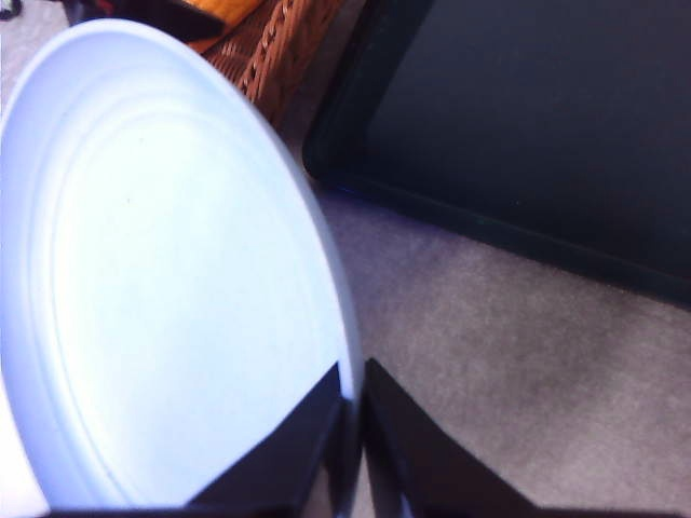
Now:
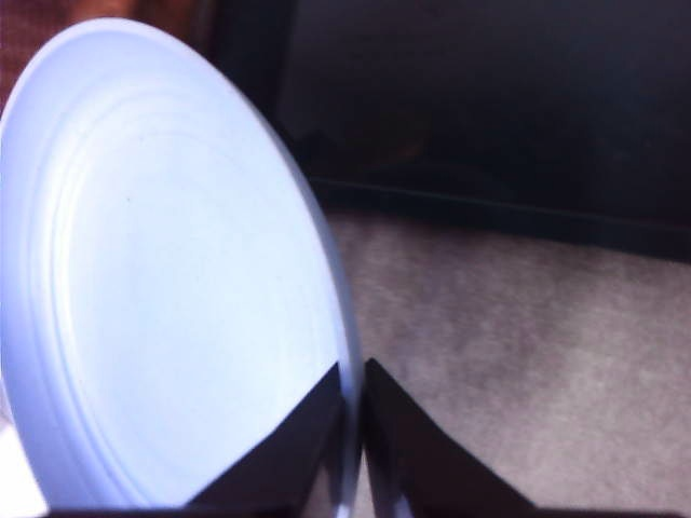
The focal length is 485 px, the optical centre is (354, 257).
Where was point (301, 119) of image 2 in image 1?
[411, 147]
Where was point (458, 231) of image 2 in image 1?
[536, 264]
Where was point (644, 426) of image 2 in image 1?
[666, 440]
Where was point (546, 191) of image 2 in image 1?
[619, 247]
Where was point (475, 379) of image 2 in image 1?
[528, 385]
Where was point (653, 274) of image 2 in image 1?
out of view
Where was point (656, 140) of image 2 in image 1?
out of view
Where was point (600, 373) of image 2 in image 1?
[637, 394]
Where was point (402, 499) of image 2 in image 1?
on the gripper
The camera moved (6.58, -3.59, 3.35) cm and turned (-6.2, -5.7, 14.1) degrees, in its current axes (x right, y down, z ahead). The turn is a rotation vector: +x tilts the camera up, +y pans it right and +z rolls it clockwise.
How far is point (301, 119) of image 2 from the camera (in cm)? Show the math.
In image 1: (411, 147)
Lens distortion: small
Without the rotation = (411, 147) rotated by (6.2, 5.7, -14.1) degrees = (426, 71)
Shift in x = 426 - 301 = 125 px
Pixels from centre = 426 - 354 = 72 px
Depth = (focal length × move right - pixels from centre × move ahead) / shift = (485 × 6.58 - 72 × 3.35) / 125 = (3191.3 - 241.2) / 125 = 2950.1 / 125 = 23.6 cm
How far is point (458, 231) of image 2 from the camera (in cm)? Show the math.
In image 1: (536, 264)
Lens distortion: small
Without the rotation = (536, 264) rotated by (6.2, 5.7, -14.1) degrees = (584, 158)
Shift in x = 584 - 458 = 126 px
Pixels from centre = 584 - 354 = 230 px
Depth = (focal length × move right - pixels from centre × move ahead) / shift = (485 × 6.58 - 230 × 3.35) / 126 = (3191.3 - 770.5) / 126 = 2420.8 / 126 = 19.2 cm
